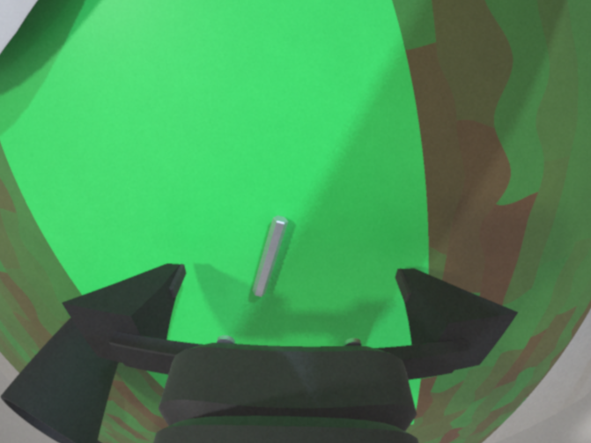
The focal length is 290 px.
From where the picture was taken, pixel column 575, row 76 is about 8.2 cm away.
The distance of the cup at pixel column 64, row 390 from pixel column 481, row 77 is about 26.2 cm.
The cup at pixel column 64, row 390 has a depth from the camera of 11.0 cm.
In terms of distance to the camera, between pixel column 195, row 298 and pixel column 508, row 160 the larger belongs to pixel column 195, row 298.
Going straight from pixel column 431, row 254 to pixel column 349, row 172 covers 6.1 cm.
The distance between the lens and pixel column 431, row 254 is 13.0 cm.
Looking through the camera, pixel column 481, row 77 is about 9.0 cm away.
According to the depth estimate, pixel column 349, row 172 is 11.1 cm from the camera.
